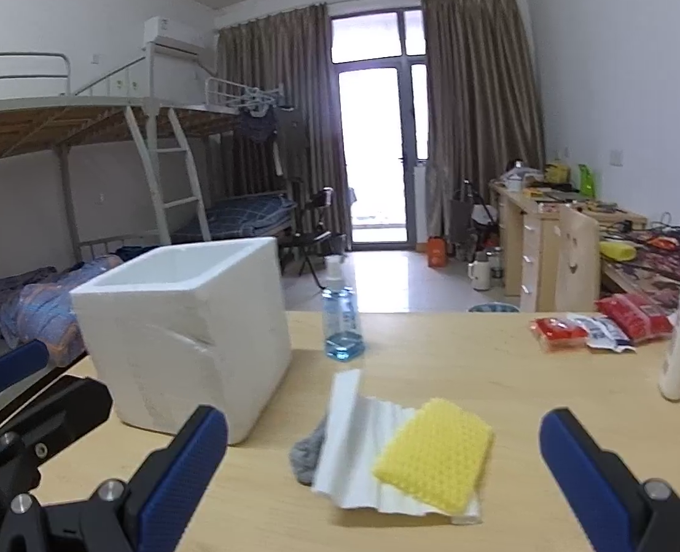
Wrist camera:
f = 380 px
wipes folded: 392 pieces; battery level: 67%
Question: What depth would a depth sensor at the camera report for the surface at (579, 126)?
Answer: Approximately 2042 mm

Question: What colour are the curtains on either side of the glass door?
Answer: The curtains are greyish brown.

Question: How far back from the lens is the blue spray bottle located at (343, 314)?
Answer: Approximately 443 mm

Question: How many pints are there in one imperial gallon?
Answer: Eight pints

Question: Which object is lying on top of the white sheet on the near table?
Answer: A yellow sponge

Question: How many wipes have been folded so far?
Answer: 392 wipes have been folded.

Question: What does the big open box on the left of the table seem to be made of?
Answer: It seems to be made of white polystyrene foam.

